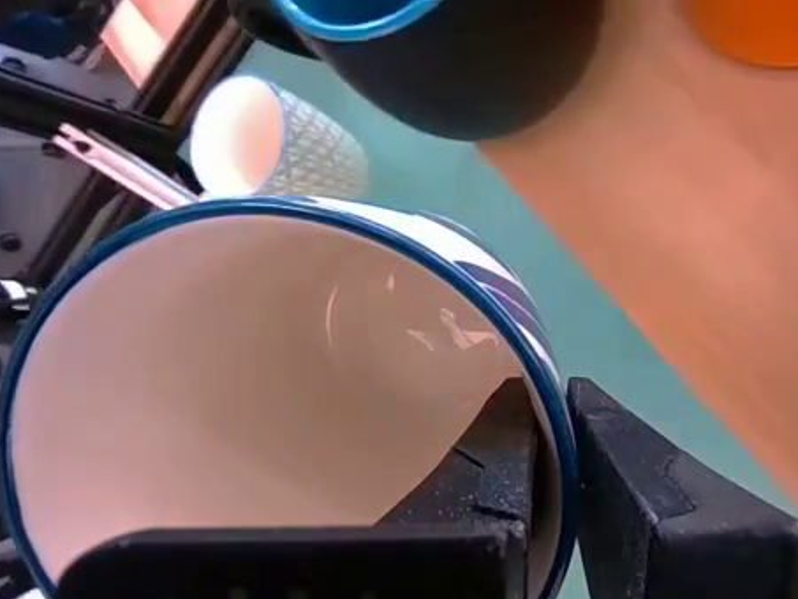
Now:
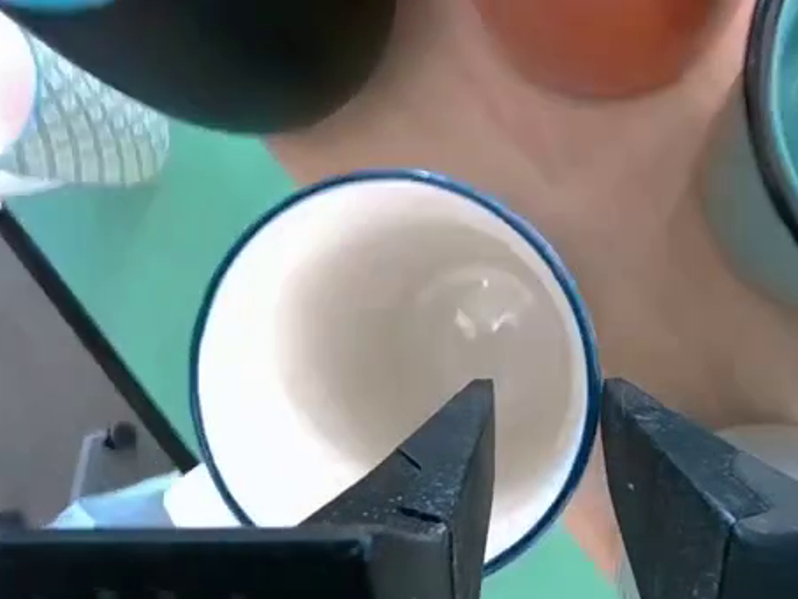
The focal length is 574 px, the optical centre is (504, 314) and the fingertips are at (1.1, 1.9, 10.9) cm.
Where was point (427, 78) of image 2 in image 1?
[628, 73]
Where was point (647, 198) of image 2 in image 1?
out of view
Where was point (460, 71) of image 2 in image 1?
[659, 61]
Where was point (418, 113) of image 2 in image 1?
[621, 108]
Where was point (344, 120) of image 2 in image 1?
[552, 123]
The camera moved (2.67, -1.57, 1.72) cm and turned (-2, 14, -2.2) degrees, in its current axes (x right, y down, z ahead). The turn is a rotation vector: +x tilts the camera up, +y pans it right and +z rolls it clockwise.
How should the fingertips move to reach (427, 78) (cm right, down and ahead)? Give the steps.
Match in image 1: (628, 73)
Lens distortion: small
Corrected for the turn = (628, 73) rotated by (2, -14, 2.2) degrees = (496, 57)
Disparity in x = 496 - 427 = 69 px
Pixels from centre = 496 - 504 = -8 px
Depth = (focal length * move right - pixels from centre * move ahead) / disparity = (574 * 2.67 - (-8) * 1.72) / 69 = (1532.58 - (-13.76)) / 69 = 1546.34 / 69 = 22.4 cm
Right of the camera = (x - centre x) * depth / focal length = (427 - 504) * 22.4 / 574 = -3.0 cm
Down from the camera = (y - centre y) * depth / focal length = (78 - 314) * 22.4 / 574 = -9.2 cm
Offset = (right, down, depth) - fingertips = (-3.0, -9.2, 22.4) - (1.1, 1.9, 10.9) = (-4.1, -11.1, 11.5) cm
Between the fingers? no
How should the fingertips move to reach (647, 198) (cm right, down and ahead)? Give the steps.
Match in image 1: out of view, so can't triangulate
Depth by eye ≈ 20.8 cm
Right of the camera = (x - centre x) * depth / focal length = (647 - 504) * 20.8 / 574 = 5.2 cm
Down from the camera = (y - centre y) * depth / focal length = (198 - 314) * 20.8 / 574 = -4.2 cm
Offset = (right, down, depth) - fingertips = (5.2, -4.2, 20.8) - (1.1, 1.9, 10.9) = (4.1, -6.1, 9.9) cm
Between the fingers? no
